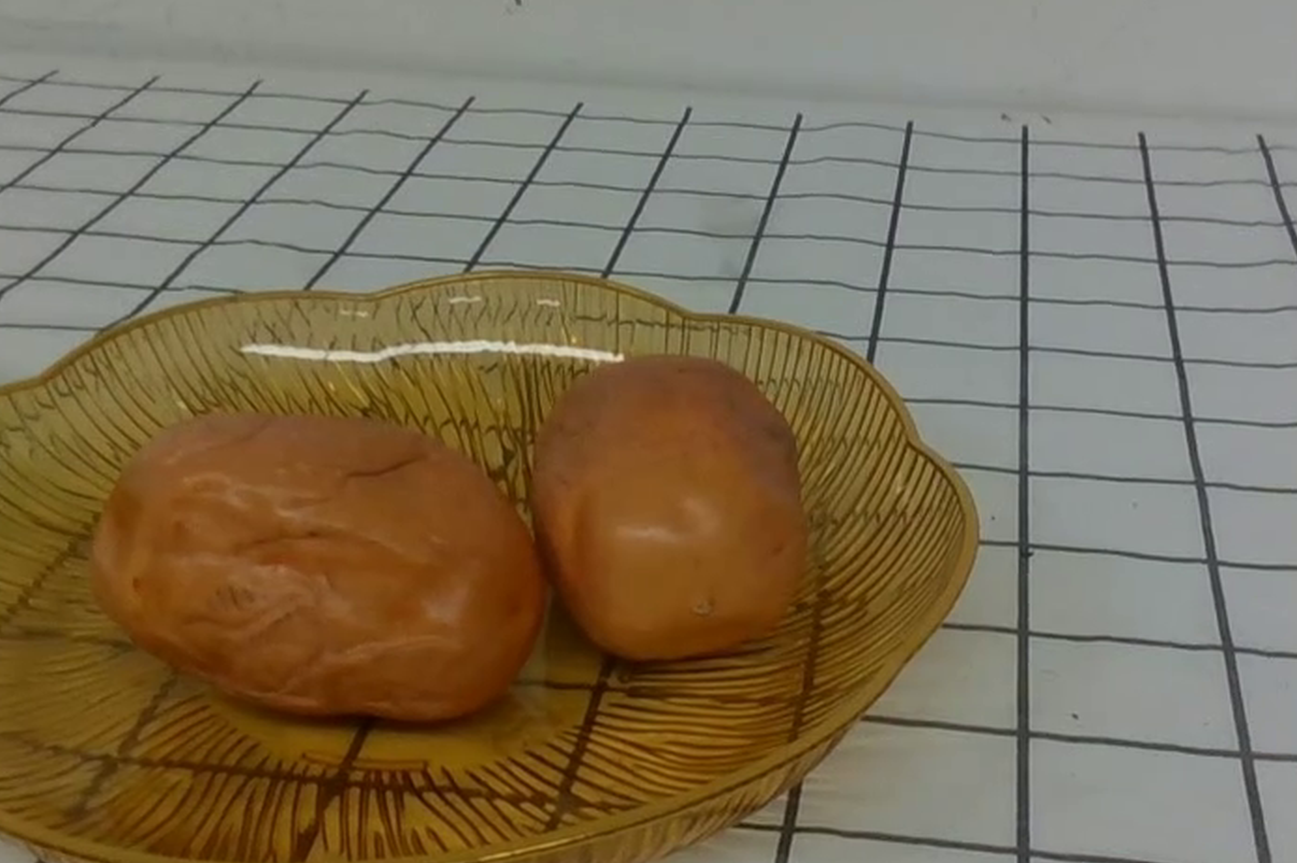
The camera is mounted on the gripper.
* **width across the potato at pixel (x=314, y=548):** 2.5 inches
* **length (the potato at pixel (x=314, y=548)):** 3.6 inches
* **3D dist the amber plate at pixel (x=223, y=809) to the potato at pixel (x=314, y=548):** 2.4 inches
